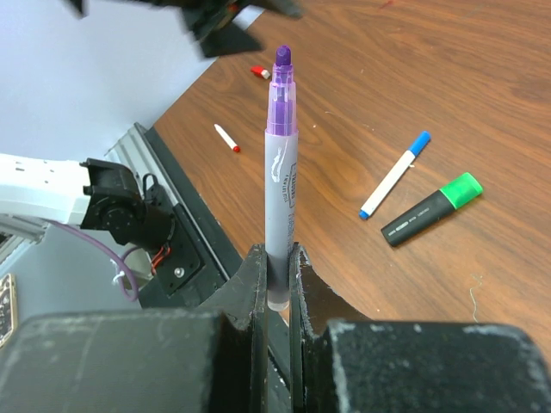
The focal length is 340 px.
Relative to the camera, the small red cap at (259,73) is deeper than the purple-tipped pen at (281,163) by 46 centimetres.
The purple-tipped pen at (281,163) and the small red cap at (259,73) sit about 51 centimetres from each other.
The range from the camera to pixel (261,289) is 9 centimetres.
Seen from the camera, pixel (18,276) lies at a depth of 67 centimetres.
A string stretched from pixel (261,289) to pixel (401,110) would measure 39 centimetres.
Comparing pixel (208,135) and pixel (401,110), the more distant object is pixel (208,135).
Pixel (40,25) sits 52 centimetres from the camera.
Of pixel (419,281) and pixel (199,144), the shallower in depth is pixel (419,281).
